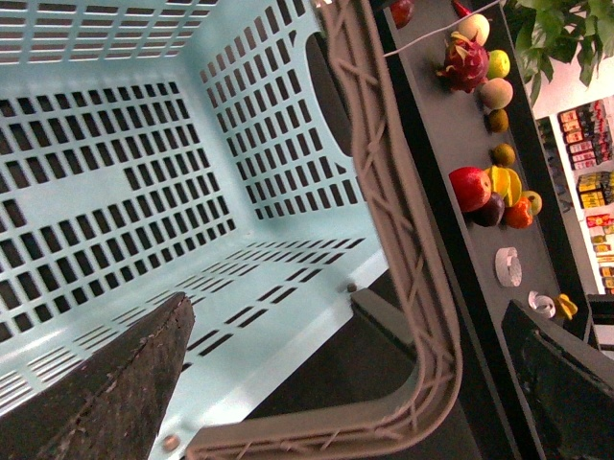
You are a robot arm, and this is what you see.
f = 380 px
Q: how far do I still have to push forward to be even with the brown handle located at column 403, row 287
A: 0.011 m.
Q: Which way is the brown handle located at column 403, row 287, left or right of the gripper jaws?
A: Right.
